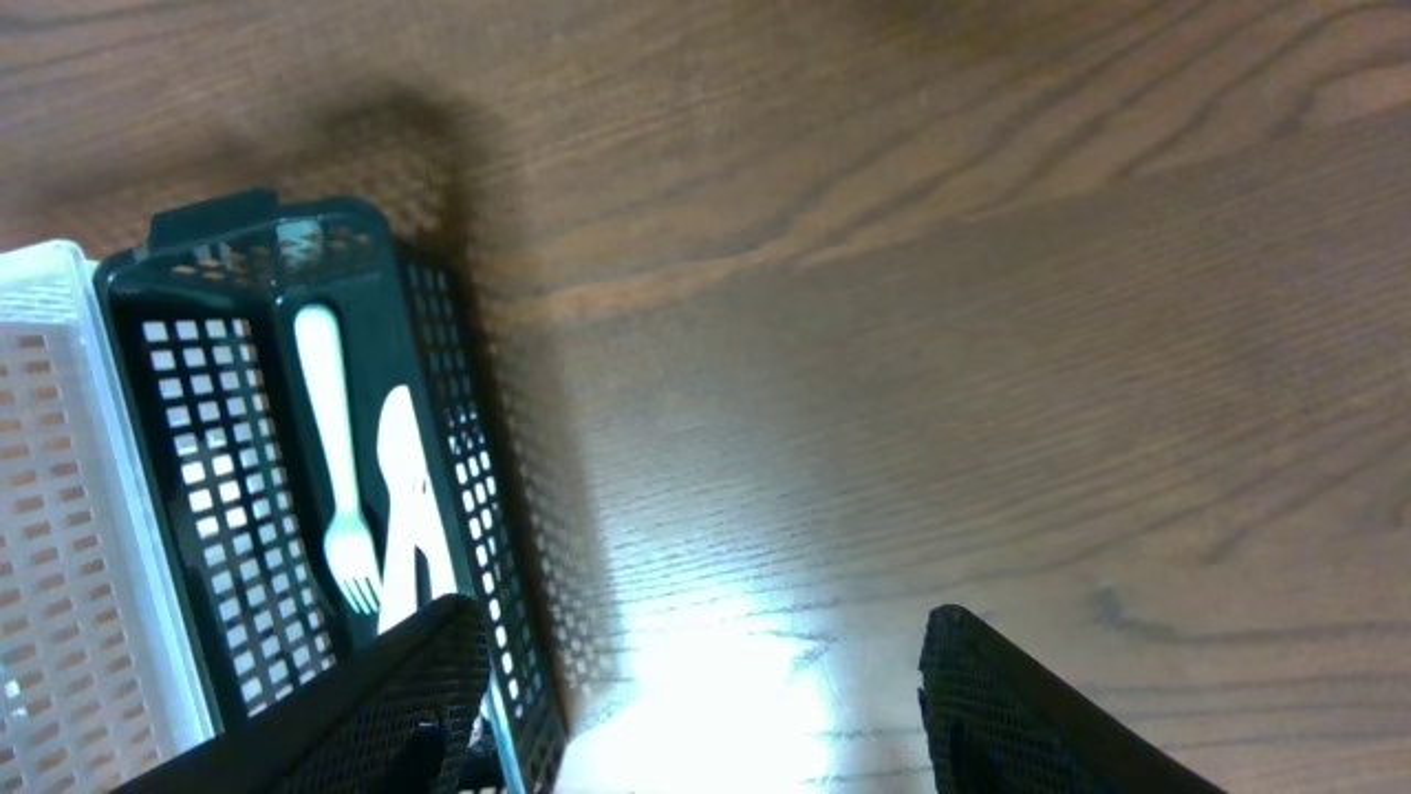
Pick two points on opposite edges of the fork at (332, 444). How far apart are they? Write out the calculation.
True span ≈ 15.6 cm
Endpoints: (310, 305), (360, 612)
Apparent span = √((360 - 310)² + (612 - 305)²) = 311 px
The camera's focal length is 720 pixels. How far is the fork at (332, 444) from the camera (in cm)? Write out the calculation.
Distance = focal length · true span / apparent span = 720 · 15.6 / 311 = 36.1 cm
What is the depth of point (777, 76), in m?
0.33
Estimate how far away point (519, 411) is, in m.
0.35
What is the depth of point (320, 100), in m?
0.35
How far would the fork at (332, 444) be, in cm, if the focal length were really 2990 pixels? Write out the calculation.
Distance = focal length · true span / apparent span = 2990 · 15.6 / 311 = 150.0 cm
